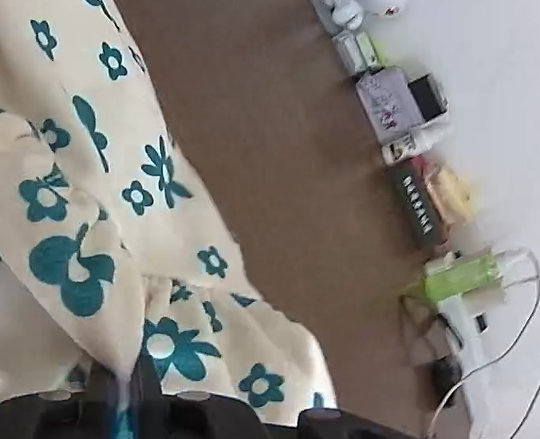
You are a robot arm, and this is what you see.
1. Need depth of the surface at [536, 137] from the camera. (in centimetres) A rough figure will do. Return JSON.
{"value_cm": 75}
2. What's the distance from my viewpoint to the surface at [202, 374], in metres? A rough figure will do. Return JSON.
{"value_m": 0.16}
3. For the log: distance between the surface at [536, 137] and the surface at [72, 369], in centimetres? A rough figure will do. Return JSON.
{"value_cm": 75}
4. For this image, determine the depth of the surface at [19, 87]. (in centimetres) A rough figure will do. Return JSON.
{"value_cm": 15}
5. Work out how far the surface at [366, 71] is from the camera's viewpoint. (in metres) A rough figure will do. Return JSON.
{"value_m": 0.77}
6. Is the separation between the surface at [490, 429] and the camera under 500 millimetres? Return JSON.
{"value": false}
